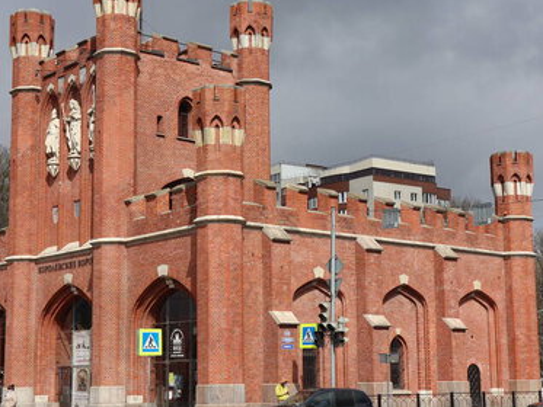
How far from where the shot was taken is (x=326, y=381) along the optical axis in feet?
114

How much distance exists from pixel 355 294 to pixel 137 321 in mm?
8154

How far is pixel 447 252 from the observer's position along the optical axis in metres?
39.8

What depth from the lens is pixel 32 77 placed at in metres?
41.7

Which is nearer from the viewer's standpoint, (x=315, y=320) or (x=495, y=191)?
(x=315, y=320)

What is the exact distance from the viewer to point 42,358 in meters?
39.7

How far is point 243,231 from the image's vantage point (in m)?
32.7

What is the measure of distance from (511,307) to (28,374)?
2072 cm

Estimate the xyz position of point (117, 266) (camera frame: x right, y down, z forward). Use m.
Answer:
(-5.66, 2.32, 35.51)

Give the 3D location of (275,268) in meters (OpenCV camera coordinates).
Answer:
(0.15, 2.24, 33.53)

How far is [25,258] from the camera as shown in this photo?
40.4 m

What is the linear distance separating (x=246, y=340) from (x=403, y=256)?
9149mm

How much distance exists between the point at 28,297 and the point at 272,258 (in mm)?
12394

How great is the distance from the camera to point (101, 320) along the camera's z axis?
35.2m

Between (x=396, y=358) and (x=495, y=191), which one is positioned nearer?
(x=396, y=358)

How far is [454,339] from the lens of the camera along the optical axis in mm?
38480

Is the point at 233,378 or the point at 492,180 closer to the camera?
the point at 233,378

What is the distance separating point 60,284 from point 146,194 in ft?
18.4

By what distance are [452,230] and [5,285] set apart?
19413 mm

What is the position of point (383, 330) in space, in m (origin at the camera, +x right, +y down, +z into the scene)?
(4.11, 4.66, 35.45)

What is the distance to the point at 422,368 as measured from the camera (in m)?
38.5
